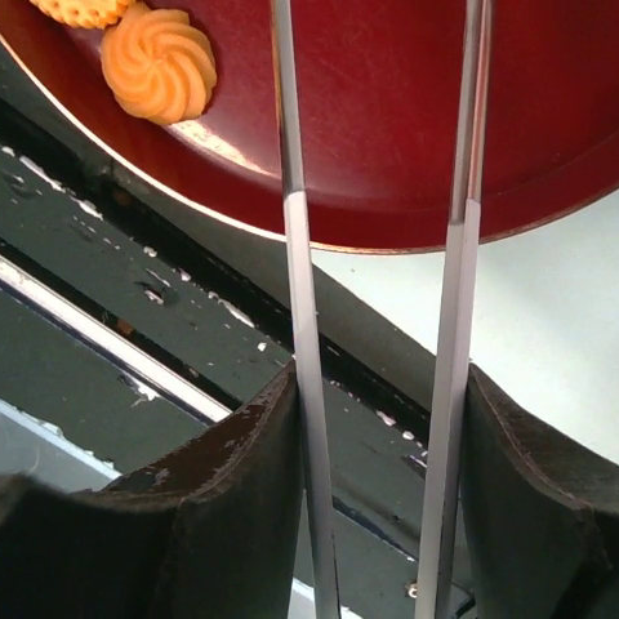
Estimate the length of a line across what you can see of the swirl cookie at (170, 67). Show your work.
True size ~ 4.1 cm
Endpoints: (100, 54), (215, 76)
Apparent size = sqrt((215 - 100)**2 + (76 - 54)**2) = 117 px
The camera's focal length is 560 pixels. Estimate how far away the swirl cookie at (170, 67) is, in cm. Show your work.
Depth = focal length * true size / apparent size = 560 * 4.1 / 117 = 19.6 cm
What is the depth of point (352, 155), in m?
0.22
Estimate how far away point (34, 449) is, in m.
0.29
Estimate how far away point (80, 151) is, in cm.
23.7
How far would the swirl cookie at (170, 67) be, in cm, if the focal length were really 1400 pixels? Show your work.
Depth = focal length * true size / apparent size = 1400 * 4.1 / 117 = 49.1 cm
